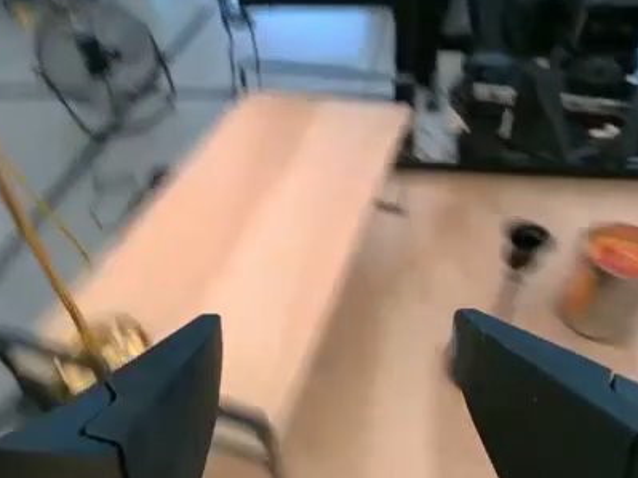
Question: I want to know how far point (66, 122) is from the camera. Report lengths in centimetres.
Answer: 259.1 centimetres

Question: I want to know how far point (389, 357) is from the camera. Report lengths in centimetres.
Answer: 50.6 centimetres

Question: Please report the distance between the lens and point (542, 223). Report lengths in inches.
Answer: 24.9 inches

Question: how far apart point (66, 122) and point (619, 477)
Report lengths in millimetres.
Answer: 2934 millimetres

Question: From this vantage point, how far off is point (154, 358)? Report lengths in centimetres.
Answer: 8.1 centimetres

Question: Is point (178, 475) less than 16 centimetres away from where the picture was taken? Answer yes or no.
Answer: Yes

